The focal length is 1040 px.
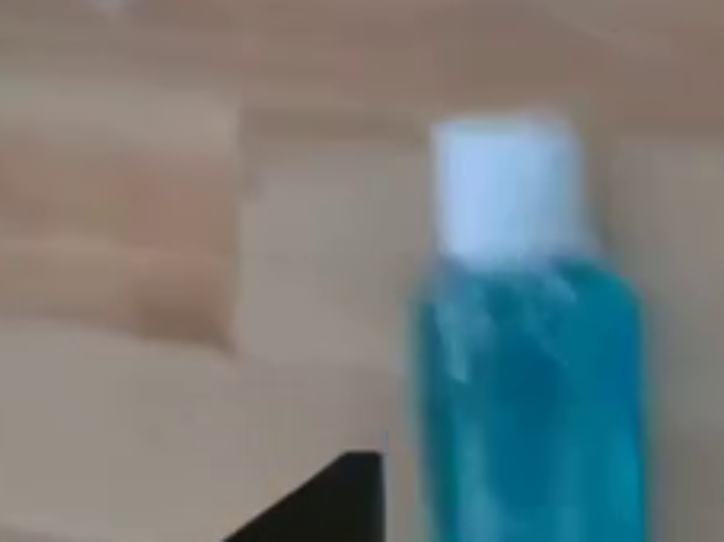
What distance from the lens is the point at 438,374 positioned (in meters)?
0.156

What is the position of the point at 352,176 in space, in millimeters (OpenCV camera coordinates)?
(-1, -15, 174)

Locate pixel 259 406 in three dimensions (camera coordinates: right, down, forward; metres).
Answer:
(-0.018, 0.024, 0.187)

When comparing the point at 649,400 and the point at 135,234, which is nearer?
the point at 649,400

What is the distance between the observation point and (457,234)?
0.498 feet

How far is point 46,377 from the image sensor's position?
202mm

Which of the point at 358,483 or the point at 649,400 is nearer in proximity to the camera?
the point at 358,483

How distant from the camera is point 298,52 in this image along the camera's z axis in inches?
6.84

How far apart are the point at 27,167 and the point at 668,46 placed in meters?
0.115

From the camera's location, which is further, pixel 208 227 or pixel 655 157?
pixel 208 227

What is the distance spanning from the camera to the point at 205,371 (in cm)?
19.0

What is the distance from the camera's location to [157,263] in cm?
18.9

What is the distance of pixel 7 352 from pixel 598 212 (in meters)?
0.115

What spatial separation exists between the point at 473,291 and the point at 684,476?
0.049 meters

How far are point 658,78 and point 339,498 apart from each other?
93 mm

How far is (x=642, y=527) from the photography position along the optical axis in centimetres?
15.6

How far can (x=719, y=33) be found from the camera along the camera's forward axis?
151mm

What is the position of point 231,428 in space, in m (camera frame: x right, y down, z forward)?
(-0.023, 0.029, 0.190)

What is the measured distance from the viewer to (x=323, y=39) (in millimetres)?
172

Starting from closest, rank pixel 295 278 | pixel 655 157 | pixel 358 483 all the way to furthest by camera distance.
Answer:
pixel 358 483, pixel 655 157, pixel 295 278

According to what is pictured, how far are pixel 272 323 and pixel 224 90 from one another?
0.040 meters

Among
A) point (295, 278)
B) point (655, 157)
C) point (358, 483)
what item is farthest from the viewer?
point (295, 278)

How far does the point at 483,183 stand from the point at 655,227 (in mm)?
31
